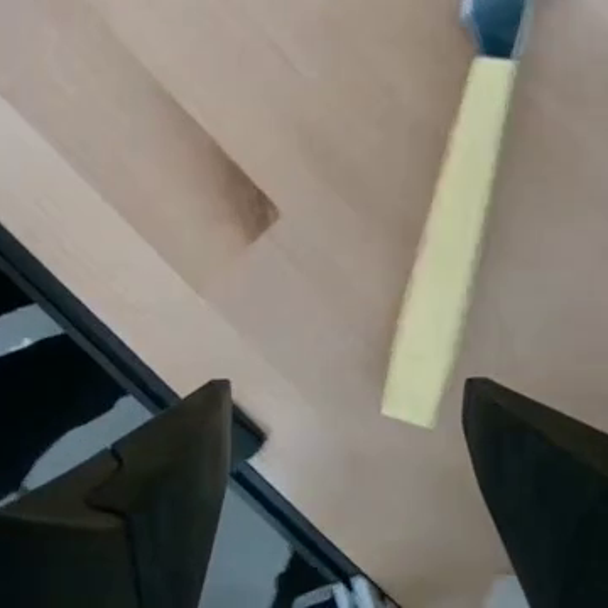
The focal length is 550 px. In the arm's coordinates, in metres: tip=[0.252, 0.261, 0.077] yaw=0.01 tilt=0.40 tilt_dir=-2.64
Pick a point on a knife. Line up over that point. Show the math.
Knife: pixel (446, 279)
Where the gripper would land: (408, 255)
Error right in the picture ≈ 0.013 m
Error up in the picture ≈ -0.001 m
Picture right, in the arm's axes = (cos(yaw), sin(yaw)) = (cos(0.01), sin(0.01)) = (1.000, 0.010)
Picture up, in the arm's axes = (-sin(yaw), cos(yaw)) = (-0.010, 1.000)
Move = error right × picture right + error up × picture up = 0.013 × (1.000, 0.010) + (-0.001) × (-0.010, 1.000) = (0.013, -0.001) m
New position = tip + move = (0.252, 0.261) + (0.013, -0.001) = (0.265, 0.260) m
Length of the move = √(0.013² + (-0.001)²) = 0.013 m
Lined up before the move (within 0.02 m)? 0.013 < 0.02, so yes
